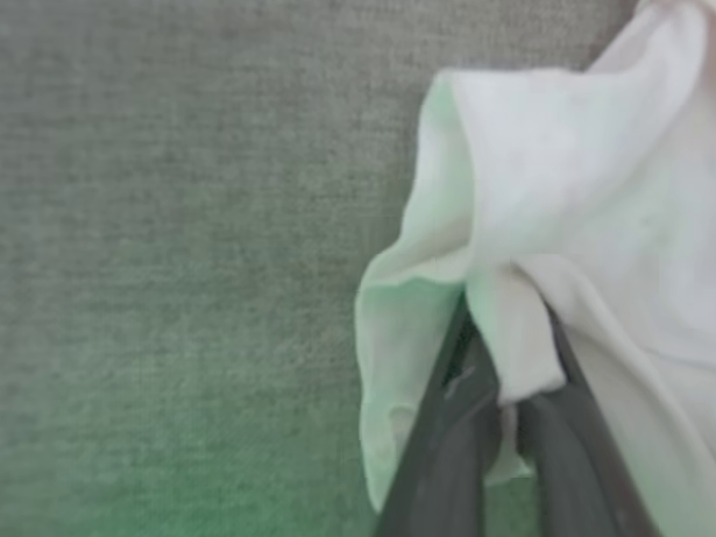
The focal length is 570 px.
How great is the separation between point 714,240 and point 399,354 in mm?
57

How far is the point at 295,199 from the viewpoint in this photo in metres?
0.097

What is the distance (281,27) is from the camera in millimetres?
97

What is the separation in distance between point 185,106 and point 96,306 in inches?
1.32

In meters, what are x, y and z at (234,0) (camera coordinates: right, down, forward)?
(-0.020, -0.044, 0.098)

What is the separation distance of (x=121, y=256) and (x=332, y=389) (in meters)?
0.038

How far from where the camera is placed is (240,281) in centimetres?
9.8

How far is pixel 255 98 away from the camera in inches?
3.83

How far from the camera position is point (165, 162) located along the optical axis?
9.8cm

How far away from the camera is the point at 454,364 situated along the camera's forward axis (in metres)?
0.080

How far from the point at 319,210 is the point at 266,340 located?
0.072 ft

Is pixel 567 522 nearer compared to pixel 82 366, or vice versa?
pixel 567 522

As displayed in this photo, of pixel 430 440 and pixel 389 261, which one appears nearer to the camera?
pixel 430 440

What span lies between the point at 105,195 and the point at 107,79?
1.8 centimetres

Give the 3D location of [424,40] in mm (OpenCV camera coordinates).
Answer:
(11, -39, 95)

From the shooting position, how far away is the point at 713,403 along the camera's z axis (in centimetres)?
8.6

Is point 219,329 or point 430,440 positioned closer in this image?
point 430,440

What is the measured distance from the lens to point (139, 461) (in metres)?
0.100

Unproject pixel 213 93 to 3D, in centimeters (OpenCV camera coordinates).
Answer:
(-2.3, -2.8, 9.8)

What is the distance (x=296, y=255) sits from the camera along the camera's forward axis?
97 millimetres

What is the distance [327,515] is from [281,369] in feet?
0.079
